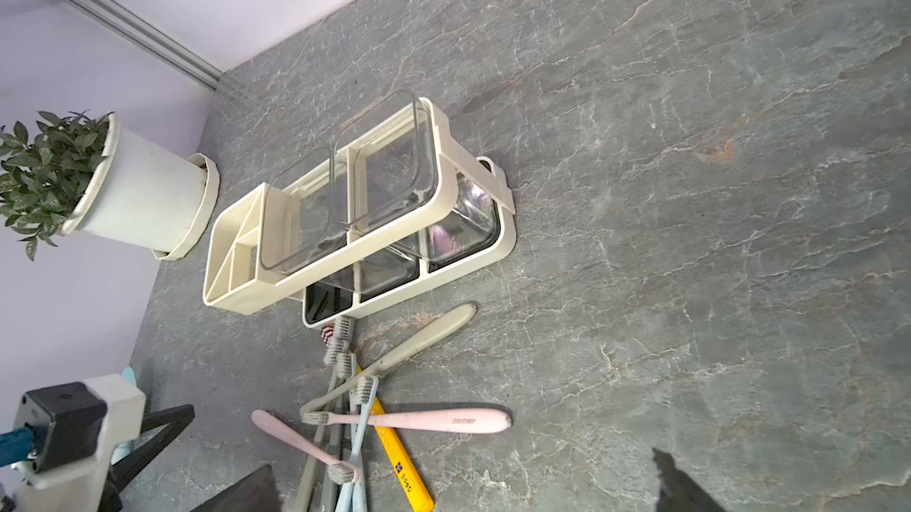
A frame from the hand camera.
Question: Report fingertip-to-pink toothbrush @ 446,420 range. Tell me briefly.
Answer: approx 21.3 cm

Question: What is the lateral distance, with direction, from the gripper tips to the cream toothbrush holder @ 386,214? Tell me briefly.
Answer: Maybe 5.2 cm left.

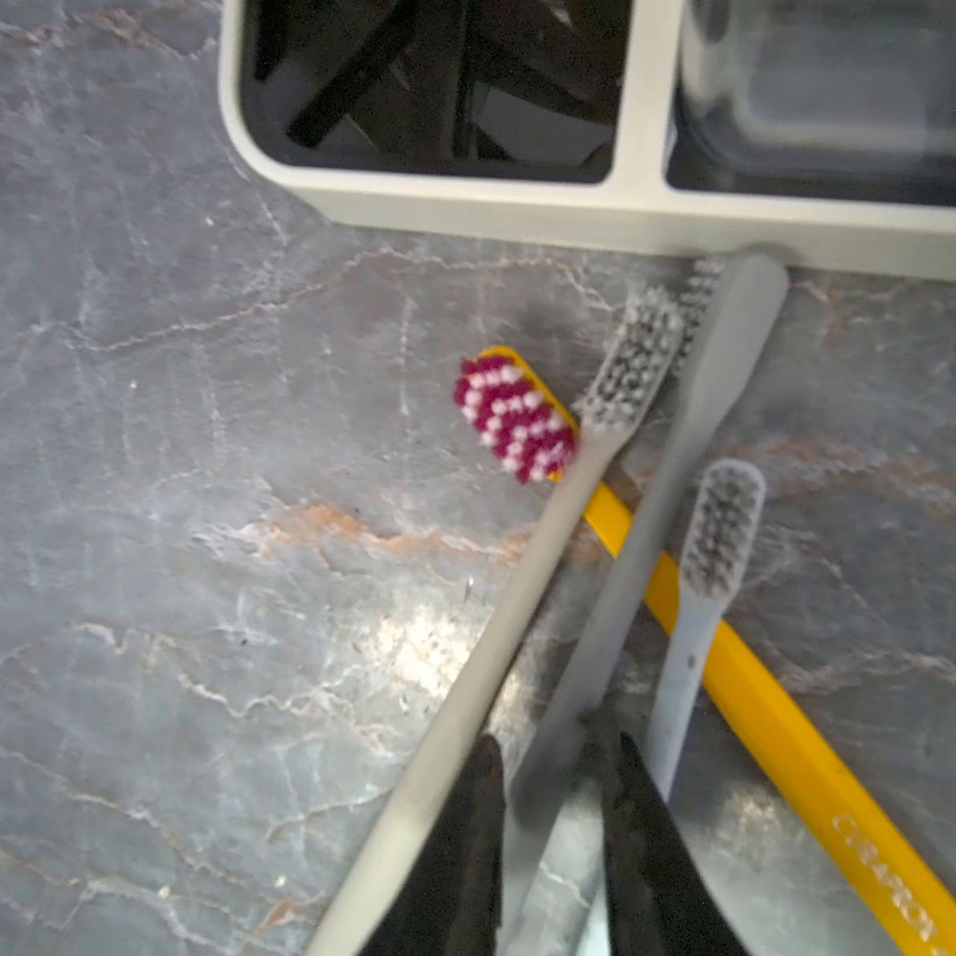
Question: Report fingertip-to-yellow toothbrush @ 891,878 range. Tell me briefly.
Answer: approx 6.2 cm

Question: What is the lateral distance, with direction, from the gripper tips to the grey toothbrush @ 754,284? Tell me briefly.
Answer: Maybe 3.4 cm right.

